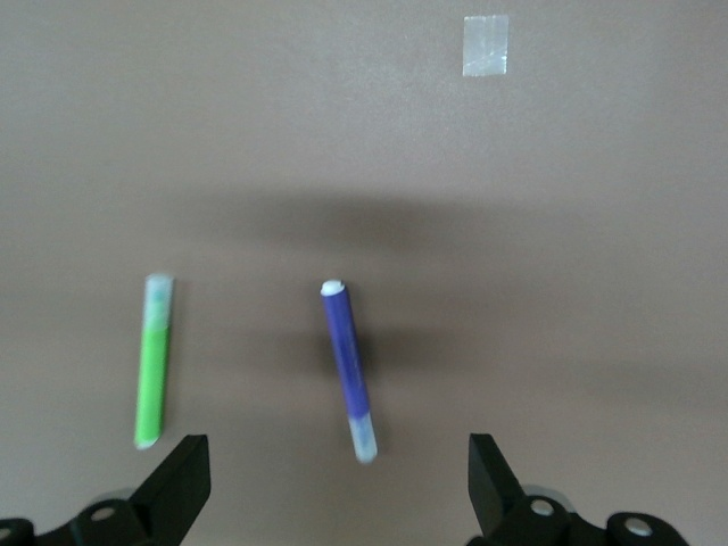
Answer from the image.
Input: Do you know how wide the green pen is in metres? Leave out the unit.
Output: 0.019
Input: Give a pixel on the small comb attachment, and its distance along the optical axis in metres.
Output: Not in this picture
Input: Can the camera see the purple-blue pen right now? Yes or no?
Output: Yes
